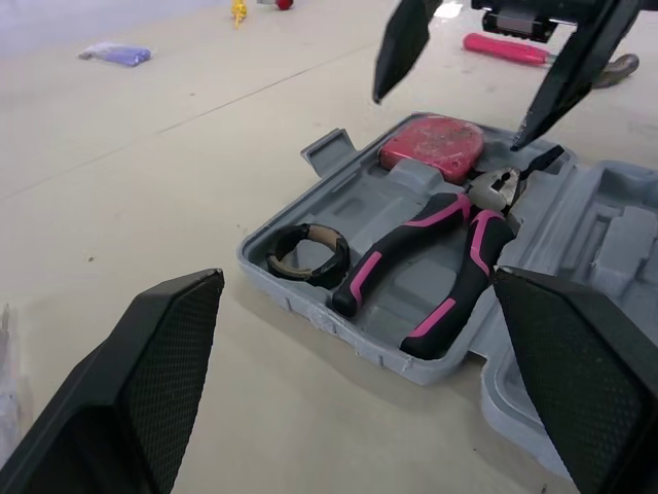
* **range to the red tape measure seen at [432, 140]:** 0.28 m
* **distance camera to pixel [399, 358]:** 0.16 m
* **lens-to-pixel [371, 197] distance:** 0.25 m
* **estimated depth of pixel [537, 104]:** 0.19 m
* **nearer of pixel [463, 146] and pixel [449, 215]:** pixel [449, 215]
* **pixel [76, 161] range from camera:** 0.31 m
